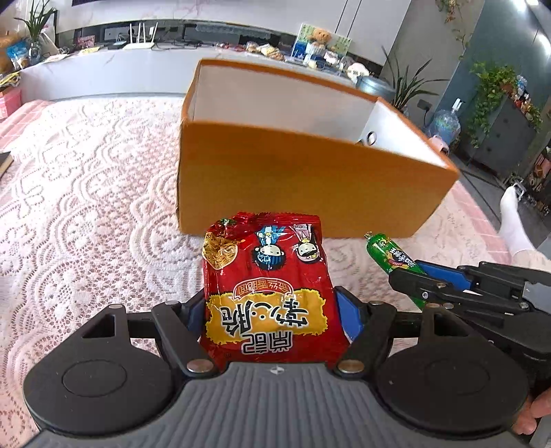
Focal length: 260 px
viewer distance to the spot at pixel (485, 130) (feet) ... 6
closer to camera (the spot at pixel (175, 80) vs the spot at pixel (359, 374)) ... spot at pixel (359, 374)
the spot at pixel (445, 258) range from camera (feet) ... 1
the spot at pixel (485, 130) ↔ the spot at pixel (175, 80) distance (feet) ... 9
the spot at pixel (107, 66)–the spot at pixel (359, 374) distance (feet) ... 6
camera range to the spot at pixel (107, 66) (feet) ... 4
